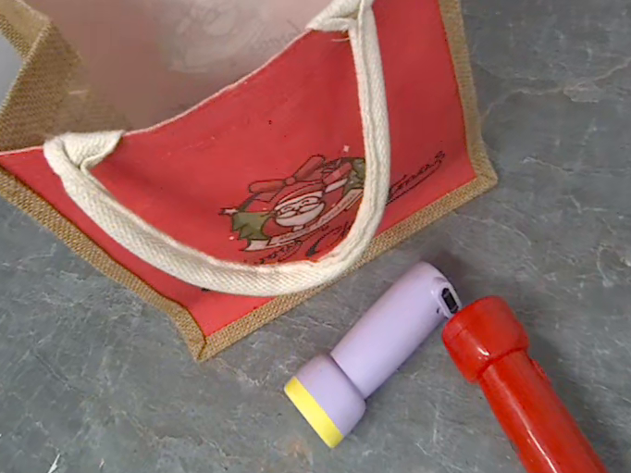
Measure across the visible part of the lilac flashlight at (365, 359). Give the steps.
Actual size ≈ 11.7 cm
Edge pixels: (306, 419), (446, 279)
Apparent size = √((446 − 306)² + (419 − 279)²) = 198 px
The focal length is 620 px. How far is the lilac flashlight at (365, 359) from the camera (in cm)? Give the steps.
Distance = focal length × actual size ÷ apparent size = 620 × 11.7 ÷ 198 = 36.6 cm
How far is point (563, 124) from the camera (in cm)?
46.6
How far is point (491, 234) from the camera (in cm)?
43.7
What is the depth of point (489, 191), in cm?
45.5
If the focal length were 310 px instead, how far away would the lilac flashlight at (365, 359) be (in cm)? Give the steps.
Distance = focal length × actual size ÷ apparent size = 310 × 11.7 ÷ 198 = 18.3 cm
